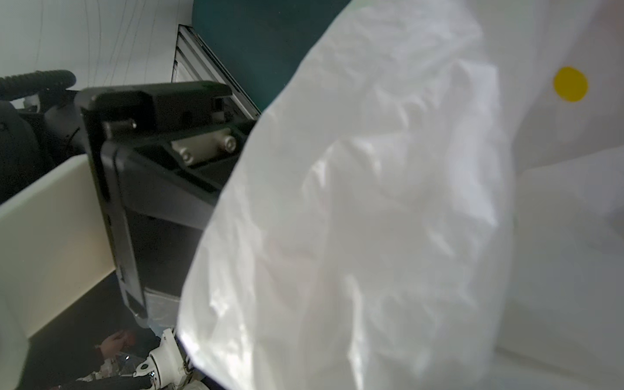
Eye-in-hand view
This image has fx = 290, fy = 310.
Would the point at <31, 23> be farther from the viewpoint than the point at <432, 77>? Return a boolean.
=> True
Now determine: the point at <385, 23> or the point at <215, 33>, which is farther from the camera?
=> point at <215, 33>
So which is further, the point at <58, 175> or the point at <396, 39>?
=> point at <58, 175>
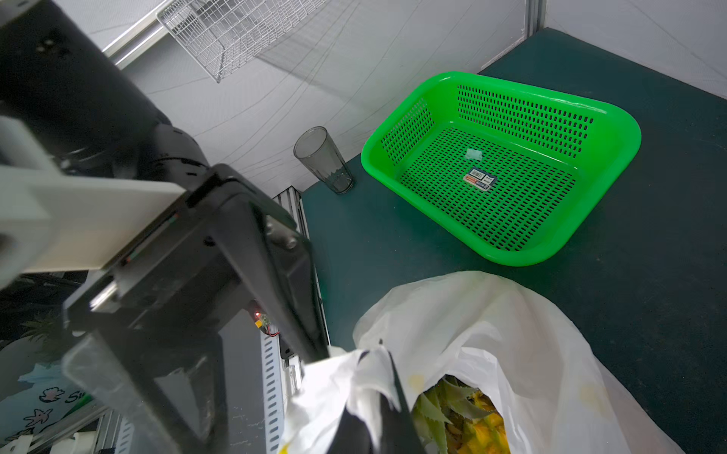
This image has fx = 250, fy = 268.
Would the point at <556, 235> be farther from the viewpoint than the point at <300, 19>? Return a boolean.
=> False
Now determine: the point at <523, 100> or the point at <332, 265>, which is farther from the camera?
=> point at <332, 265>
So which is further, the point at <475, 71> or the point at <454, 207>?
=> point at <475, 71>
